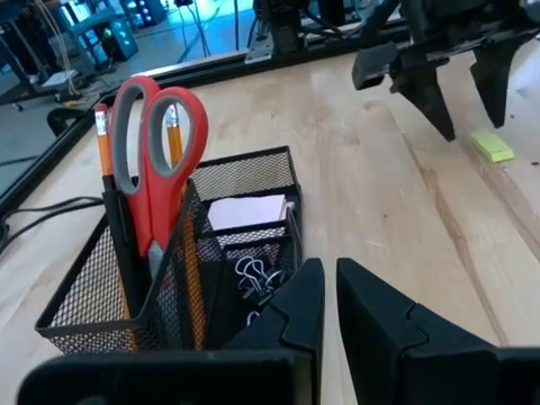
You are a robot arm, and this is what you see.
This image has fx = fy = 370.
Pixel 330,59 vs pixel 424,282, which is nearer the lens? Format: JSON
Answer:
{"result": "pixel 424,282"}
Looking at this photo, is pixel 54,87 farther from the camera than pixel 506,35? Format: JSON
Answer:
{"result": true}
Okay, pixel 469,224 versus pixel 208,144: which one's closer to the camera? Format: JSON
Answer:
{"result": "pixel 469,224"}
